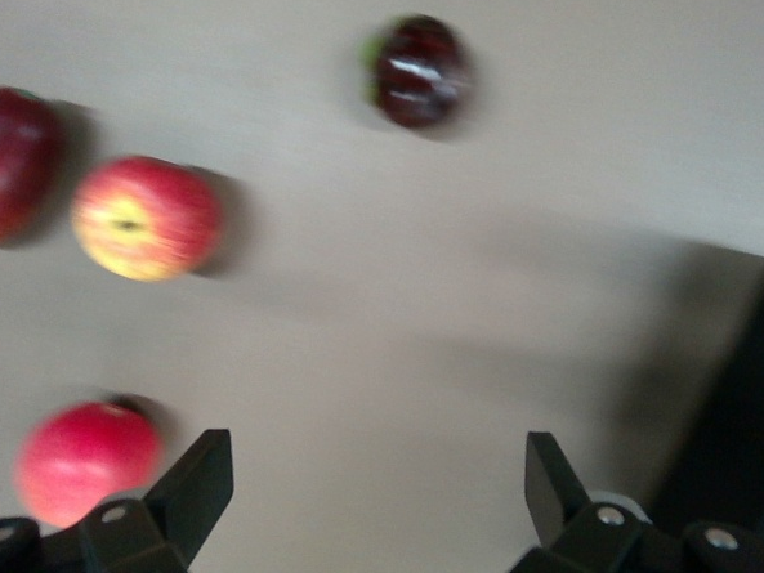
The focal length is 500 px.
> If this photo were rotated 180 degrees, which would then sit nearer the bottom edge, the apple or the pomegranate?
the apple
> Cropping in from just one edge, from which edge, bottom or top, would the apple survive longer than the pomegranate?
bottom
> If someone crossed the apple over to the gripper's opposite side, would it move left or right as seen by the camera?
right
